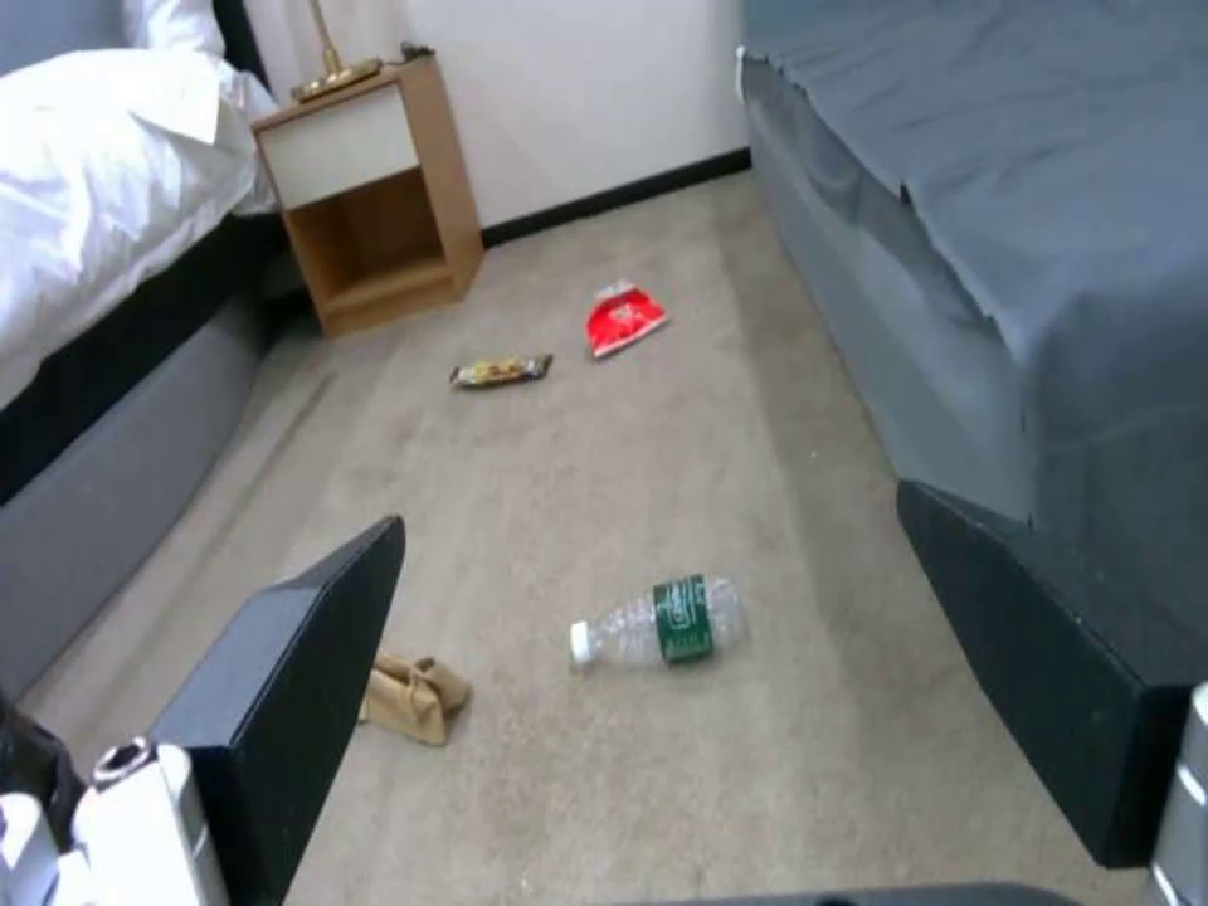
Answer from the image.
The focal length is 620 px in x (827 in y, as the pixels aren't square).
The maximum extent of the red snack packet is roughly 0.15 m.
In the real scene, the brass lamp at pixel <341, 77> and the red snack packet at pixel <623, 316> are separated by 0.86 m, point to point.
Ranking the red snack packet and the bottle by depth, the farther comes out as the red snack packet.
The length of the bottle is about 0.18 m.
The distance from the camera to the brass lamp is 1.47 m.
